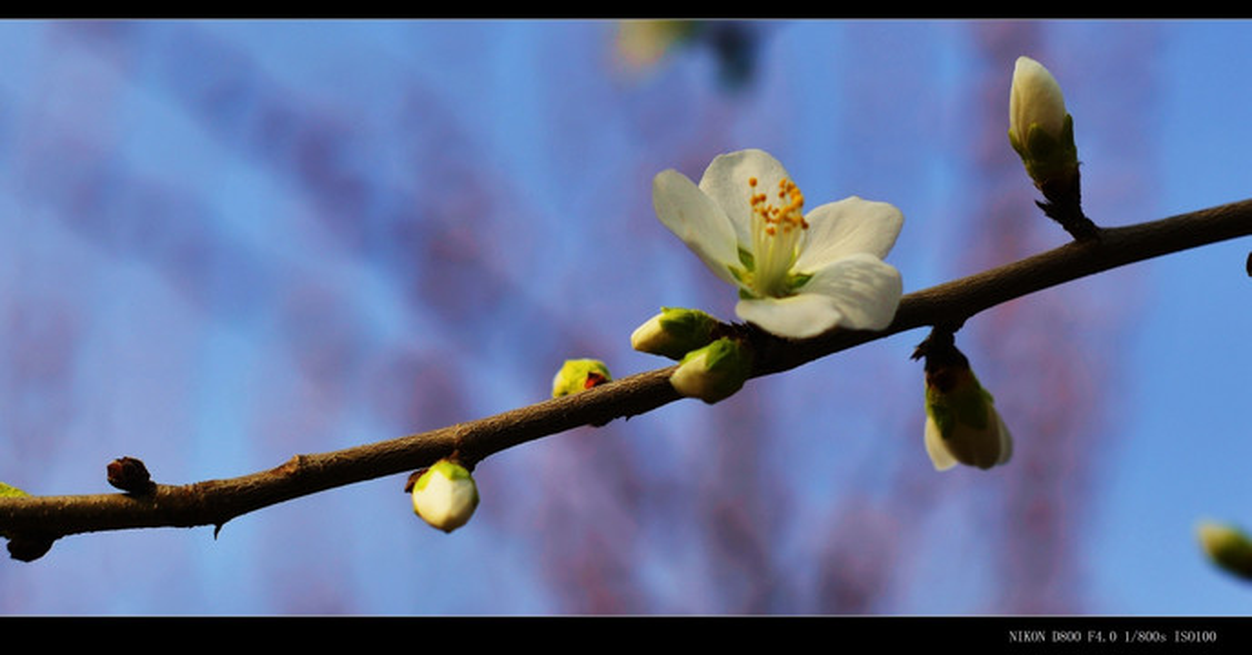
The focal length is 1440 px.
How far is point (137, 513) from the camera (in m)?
0.120
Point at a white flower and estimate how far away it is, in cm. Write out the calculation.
Position in the image: (785, 246)
Endpoints: (656, 179), (898, 302)
Apparent size = sqrt((898 - 656)^2 + (302 - 179)^2) = 271 px
Real size: about 2.5 cm
Depth = focal length * real size / apparent size = 1440 * 2.5 / 271 = 13.3 cm
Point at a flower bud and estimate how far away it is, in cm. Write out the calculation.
Position in the image: (959, 412)
Endpoints: (932, 333), (981, 468)
Apparent size = sqrt((981 - 932)^2 + (468 - 333)^2) = 144 px
Real size: about 1.3 cm
Depth = focal length * real size / apparent size = 1440 * 1.3 / 144 = 13.0 cm
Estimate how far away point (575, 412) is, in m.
0.122
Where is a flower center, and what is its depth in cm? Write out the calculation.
Position in the image: (776, 237)
Endpoints: (772, 295), (779, 181)
Apparent size = sqrt((779 - 772)^2 + (295 - 181)^2) = 114 px
Real size: about 1.1 cm
Depth = focal length * real size / apparent size = 1440 * 1.1 / 114 = 13.9 cm
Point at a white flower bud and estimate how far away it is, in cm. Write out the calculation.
Position in the image: (1039, 124)
Endpoints: (1023, 57), (1054, 179)
Apparent size = sqrt((1054 - 1023)^2 + (179 - 57)^2) = 126 px
Real size: about 1.1 cm
Depth = focal length * real size / apparent size = 1440 * 1.1 / 126 = 12.6 cm
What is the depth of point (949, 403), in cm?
13.2
